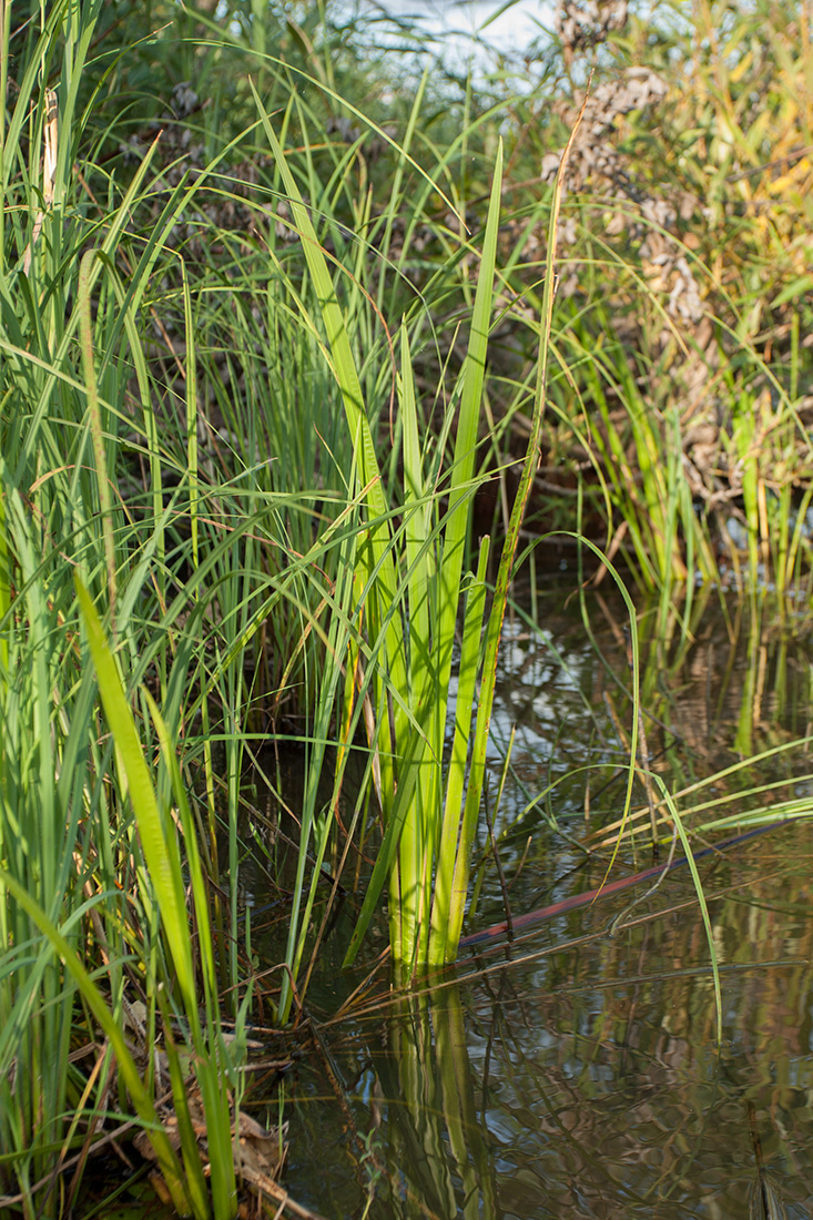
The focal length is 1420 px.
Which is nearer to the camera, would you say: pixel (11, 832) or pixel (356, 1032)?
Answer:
pixel (11, 832)
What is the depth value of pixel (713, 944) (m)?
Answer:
1.40
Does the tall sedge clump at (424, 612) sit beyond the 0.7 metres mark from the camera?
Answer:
Yes
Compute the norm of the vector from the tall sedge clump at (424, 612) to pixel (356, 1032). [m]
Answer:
0.38
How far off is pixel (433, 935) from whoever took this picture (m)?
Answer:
1.33
